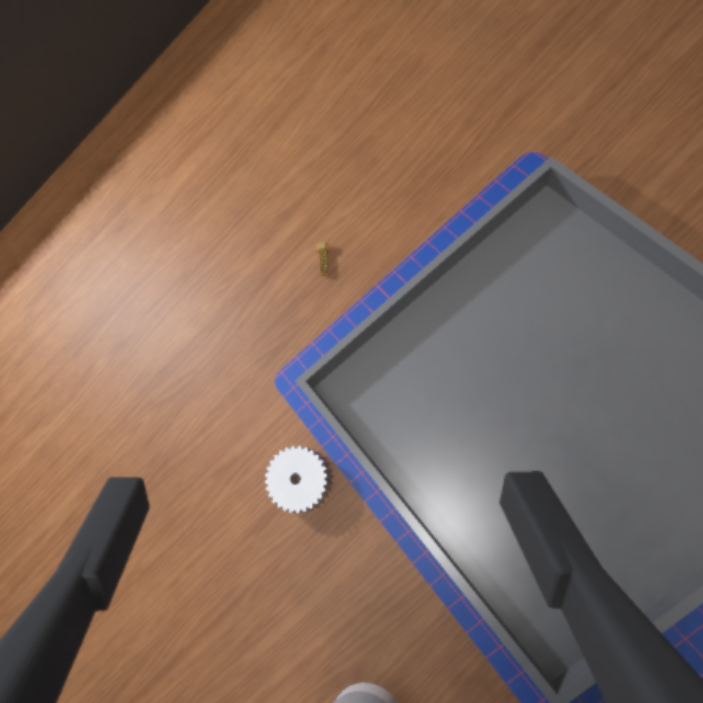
Question: How far sideways must you move the gripper to be aligned with the tray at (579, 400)? In centimetres, please.
Answer: 16.5 cm right

Question: How far is the fingertip position from the gear? In centimetres, please.
Answer: 21.2 cm

Question: How far must you still advance to be level with the tray? In centimetres, please.
Answer: 16.3 cm

Question: How much should the end effector move right or left, up or down, and forward or back to get to the surface at (396, 240)? In centimetres, please.
Answer: 6.0 cm right; 0.3 cm up; 28.0 cm forward

